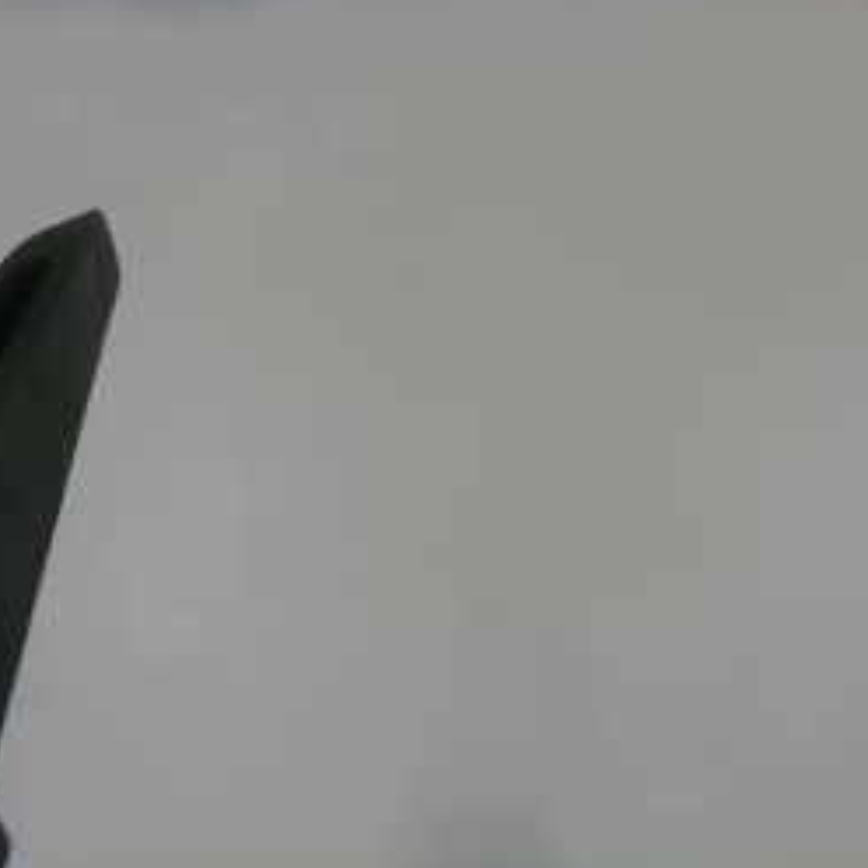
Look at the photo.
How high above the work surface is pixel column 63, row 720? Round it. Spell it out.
Zero centimetres.
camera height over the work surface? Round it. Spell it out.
Twenty-three centimetres.
